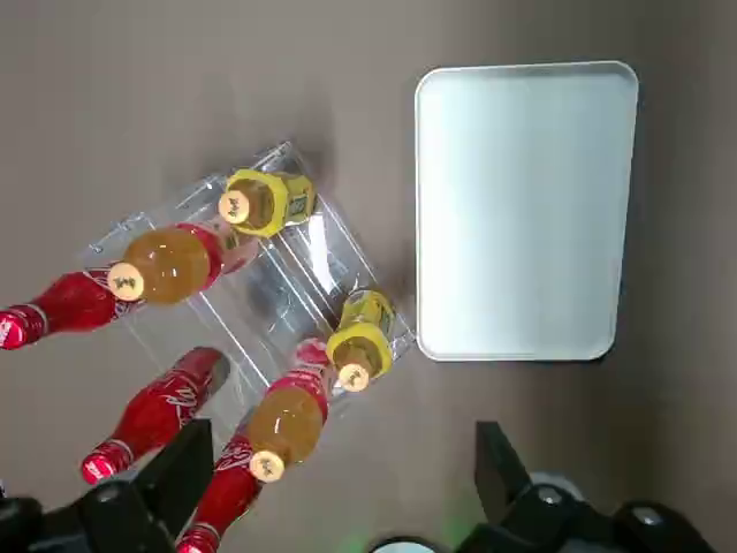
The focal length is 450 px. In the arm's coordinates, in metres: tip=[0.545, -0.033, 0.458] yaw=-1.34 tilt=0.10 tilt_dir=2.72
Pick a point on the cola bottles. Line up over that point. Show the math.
Cola bottles: at (156, 413)
Going straight down, the gripper lands at: (389, 251)
Gap right in the image ≈ -0.189 m
Gap up in the image ≈ -0.100 m
Image right, in the arm's axes = (cos(yaw), sin(yaw)) = (cos(-1.34), sin(-1.34)) = (0.229, -0.973)
Image up, in the arm's axes = (-sin(yaw), cos(yaw)) = (0.973, 0.229)
Move = gap right * image right + gap up * image up = -0.189 * (0.229, -0.973) + (-0.100) * (0.973, 0.229) = (-0.141, 0.161) m
New position = tip + move = (0.545, -0.033) + (-0.141, 0.161) = (0.404, 0.128) m
Distance to move = sqrt((-0.141)^2 + 0.161^2) = 0.214 m
Already lined up (within 0.02 m)? 0.214 >= 0.02, so no
